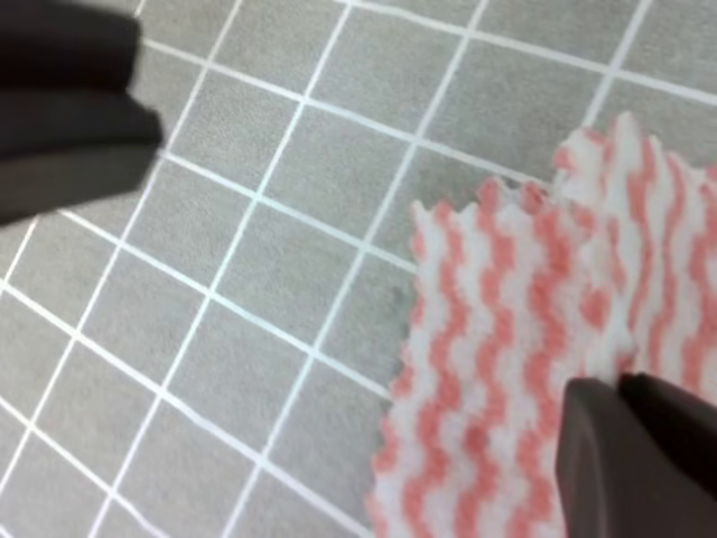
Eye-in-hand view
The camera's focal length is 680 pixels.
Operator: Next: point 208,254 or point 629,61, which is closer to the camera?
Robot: Point 629,61
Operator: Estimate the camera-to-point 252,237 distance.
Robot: 247 millimetres
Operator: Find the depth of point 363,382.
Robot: 220 millimetres
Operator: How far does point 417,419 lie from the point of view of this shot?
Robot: 193 millimetres
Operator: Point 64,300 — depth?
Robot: 276 millimetres
